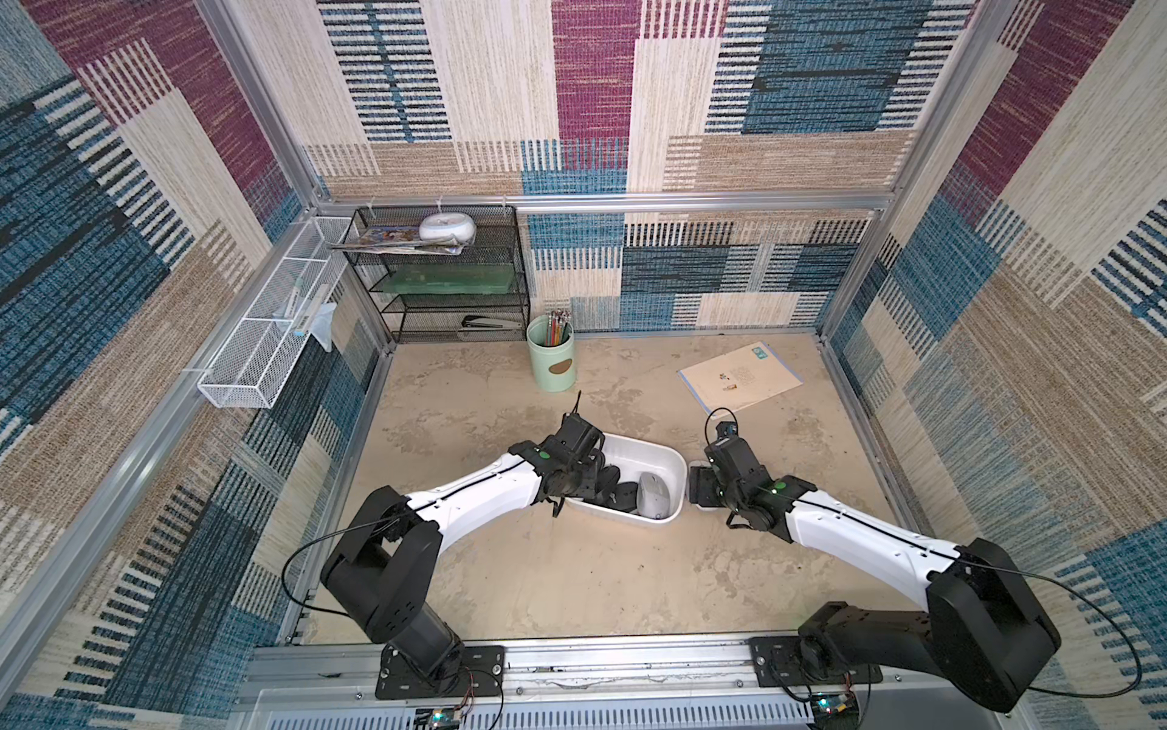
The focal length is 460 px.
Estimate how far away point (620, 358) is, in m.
1.19
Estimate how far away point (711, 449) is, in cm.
71.2
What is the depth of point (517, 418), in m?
1.06
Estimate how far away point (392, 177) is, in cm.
92.2
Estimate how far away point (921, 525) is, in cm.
93.4
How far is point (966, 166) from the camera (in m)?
0.80
